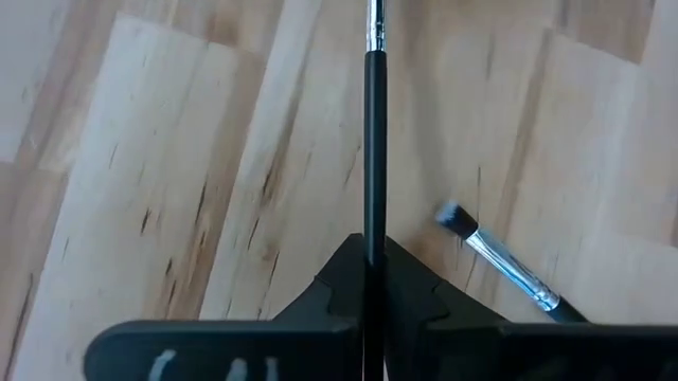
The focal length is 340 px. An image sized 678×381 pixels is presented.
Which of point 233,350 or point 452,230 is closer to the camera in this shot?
point 233,350

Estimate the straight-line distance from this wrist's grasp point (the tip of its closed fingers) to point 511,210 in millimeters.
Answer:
50

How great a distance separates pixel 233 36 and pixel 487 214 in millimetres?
98

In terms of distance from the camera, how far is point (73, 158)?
9.3 centimetres

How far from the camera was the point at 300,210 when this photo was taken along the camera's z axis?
104mm

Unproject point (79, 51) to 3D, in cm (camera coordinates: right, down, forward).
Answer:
(-7.1, -3.9, 9.2)

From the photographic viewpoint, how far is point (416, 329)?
62mm

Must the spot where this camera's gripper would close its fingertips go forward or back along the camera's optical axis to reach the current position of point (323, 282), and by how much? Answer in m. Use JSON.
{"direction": "back", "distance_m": 0.037}

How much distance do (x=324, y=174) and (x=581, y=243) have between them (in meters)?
0.096

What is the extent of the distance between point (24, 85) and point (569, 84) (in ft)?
0.549

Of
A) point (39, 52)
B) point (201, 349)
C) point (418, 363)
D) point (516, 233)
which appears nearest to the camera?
point (201, 349)

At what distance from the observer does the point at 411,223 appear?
0.362ft

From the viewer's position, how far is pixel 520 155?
0.384 ft

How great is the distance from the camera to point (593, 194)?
0.402 feet

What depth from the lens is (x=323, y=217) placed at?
0.346 ft

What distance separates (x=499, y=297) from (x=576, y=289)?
3.1 cm

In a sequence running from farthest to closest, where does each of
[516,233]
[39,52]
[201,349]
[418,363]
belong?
[516,233] → [39,52] → [418,363] → [201,349]

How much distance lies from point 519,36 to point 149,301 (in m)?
0.144

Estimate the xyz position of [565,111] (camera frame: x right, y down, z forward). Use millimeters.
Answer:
(79, -29, 120)

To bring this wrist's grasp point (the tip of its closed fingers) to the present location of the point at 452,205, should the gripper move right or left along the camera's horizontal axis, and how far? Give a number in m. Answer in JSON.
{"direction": "right", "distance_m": 0.025}

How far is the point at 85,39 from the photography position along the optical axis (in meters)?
0.092

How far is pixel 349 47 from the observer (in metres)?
0.106

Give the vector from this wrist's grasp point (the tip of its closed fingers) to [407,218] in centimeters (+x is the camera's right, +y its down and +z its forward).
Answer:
(1.1, -1.1, 0.1)

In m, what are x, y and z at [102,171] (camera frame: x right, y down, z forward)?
(-0.066, -0.006, 0.094)

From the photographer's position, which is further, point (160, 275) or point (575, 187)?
point (575, 187)

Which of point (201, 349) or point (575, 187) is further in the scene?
point (575, 187)
